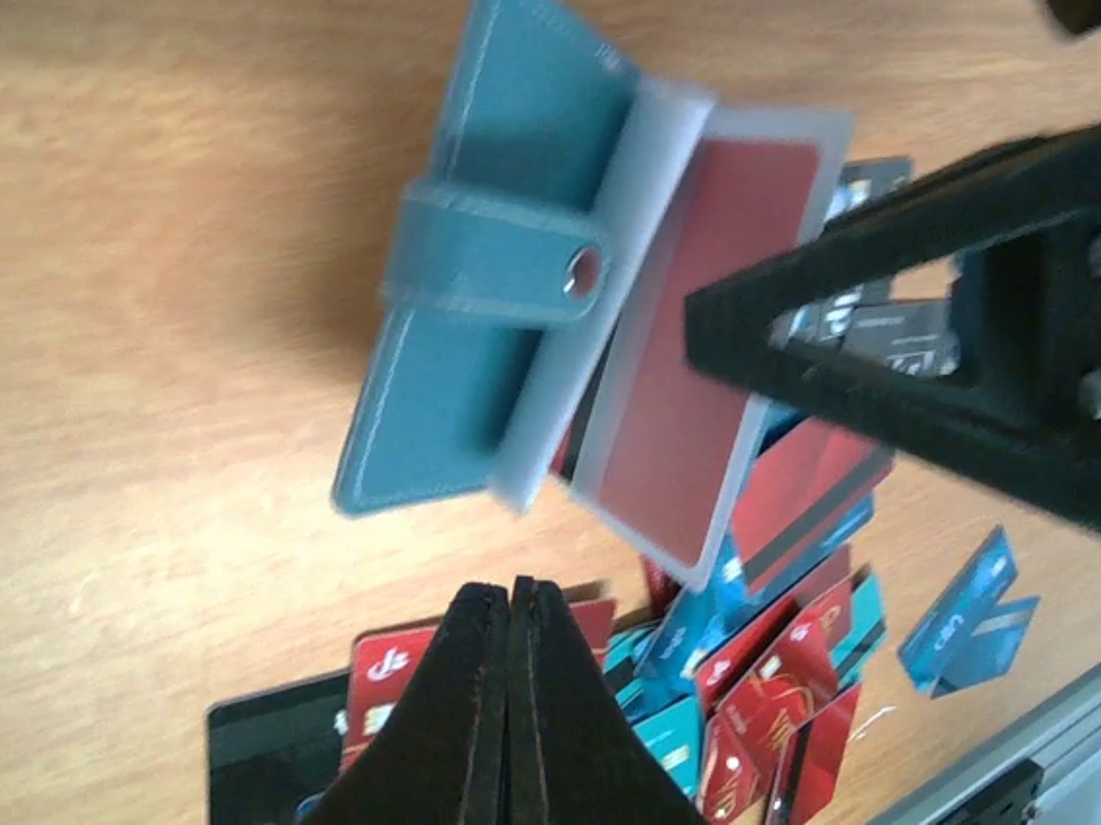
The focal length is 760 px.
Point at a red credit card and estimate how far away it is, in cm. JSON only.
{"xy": [385, 659], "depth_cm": 20.5}
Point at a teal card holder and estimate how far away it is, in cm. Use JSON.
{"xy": [498, 261], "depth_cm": 12.8}
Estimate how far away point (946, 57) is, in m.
0.243
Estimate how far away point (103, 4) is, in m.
0.130
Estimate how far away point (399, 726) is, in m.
0.061
